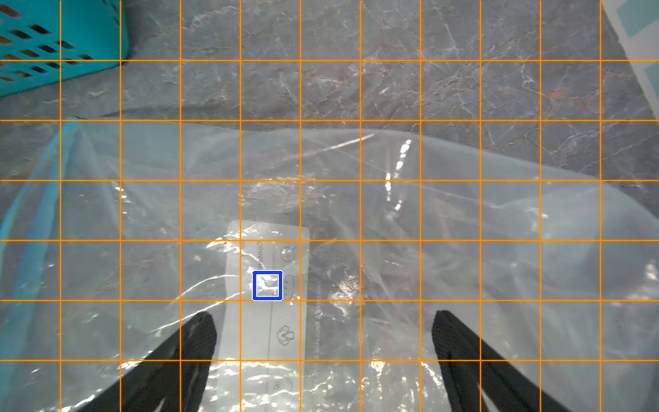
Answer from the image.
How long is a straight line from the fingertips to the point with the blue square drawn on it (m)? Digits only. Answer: 0.068
